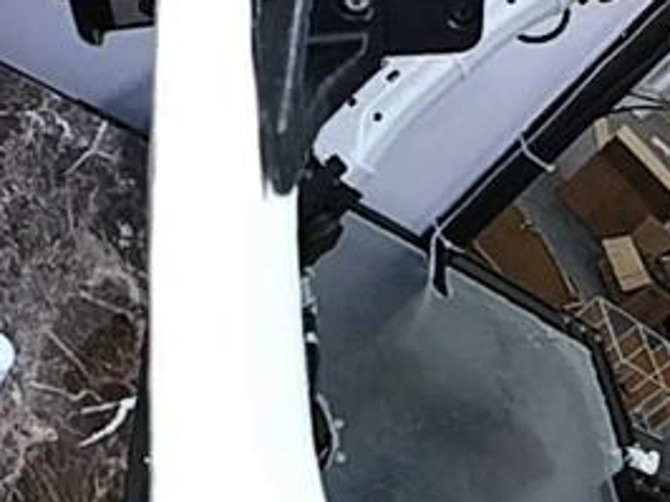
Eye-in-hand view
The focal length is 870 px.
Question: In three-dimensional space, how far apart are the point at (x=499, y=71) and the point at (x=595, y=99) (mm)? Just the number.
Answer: 92

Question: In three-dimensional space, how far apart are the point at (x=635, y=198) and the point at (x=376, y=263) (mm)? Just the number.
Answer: 3113

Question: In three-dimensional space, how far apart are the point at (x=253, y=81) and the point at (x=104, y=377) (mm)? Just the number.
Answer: 417

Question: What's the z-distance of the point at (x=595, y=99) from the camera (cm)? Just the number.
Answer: 76.5

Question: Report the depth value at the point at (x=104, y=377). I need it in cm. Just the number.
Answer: 50.9

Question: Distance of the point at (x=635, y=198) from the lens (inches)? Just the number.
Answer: 142.8

